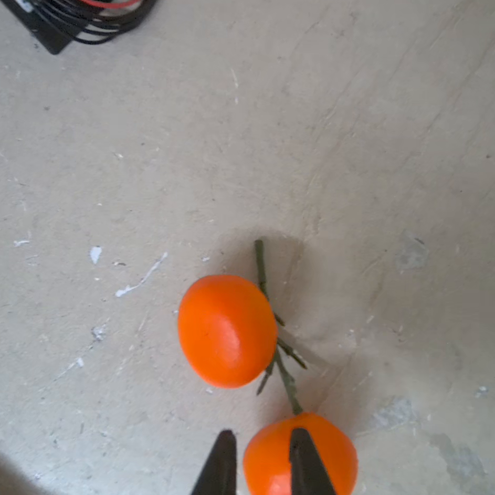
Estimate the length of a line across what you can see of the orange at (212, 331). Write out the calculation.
Real span ≈ 3.9 cm
Opposite edges: (178, 331), (276, 331)
Apparent span = 276 − 178 = 98 px
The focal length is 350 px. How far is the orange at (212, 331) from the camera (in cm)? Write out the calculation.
Distance = focal length × real span ÷ apparent span = 350 × 3.9 ÷ 98 = 13.9 cm
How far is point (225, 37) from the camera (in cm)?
18.2
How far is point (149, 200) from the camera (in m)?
0.174
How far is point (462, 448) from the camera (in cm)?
16.1
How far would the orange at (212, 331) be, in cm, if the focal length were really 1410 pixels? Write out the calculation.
Distance = focal length × real span ÷ apparent span = 1410 × 3.9 ÷ 98 = 56.1 cm
